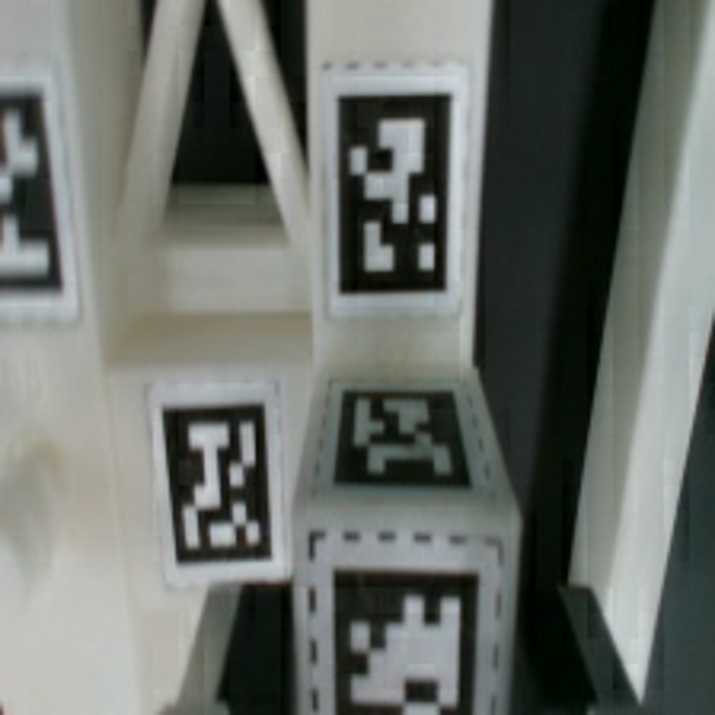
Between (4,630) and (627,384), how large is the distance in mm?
209

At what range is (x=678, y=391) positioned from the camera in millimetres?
172

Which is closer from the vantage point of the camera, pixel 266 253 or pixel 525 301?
pixel 266 253

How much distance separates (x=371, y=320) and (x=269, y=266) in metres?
0.04

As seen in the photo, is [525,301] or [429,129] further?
[525,301]

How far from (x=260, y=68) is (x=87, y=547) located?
0.299 feet

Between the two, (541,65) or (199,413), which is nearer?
(199,413)

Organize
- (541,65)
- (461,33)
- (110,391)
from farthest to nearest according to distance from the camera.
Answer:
(541,65) → (110,391) → (461,33)

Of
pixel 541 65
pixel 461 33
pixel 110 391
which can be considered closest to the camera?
pixel 461 33

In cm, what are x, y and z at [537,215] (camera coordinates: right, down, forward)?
(6.6, -2.9, 19.1)

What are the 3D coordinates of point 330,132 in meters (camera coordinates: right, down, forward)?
(-0.008, -0.029, 0.117)

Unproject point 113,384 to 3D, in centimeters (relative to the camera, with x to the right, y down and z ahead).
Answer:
(-6.7, 0.5, 13.5)

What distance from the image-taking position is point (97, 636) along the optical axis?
0.495 feet

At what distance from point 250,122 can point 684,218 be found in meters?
0.15

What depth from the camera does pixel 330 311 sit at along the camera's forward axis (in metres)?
0.12

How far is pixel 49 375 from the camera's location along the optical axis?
135mm

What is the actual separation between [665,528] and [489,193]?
0.09 m

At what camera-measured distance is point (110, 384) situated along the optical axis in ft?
0.44

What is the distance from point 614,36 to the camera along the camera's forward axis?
0.586ft

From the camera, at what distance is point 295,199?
0.478 feet

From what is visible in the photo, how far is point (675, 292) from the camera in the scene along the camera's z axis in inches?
6.51

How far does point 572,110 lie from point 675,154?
0.04 metres

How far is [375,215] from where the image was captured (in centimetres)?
12.1
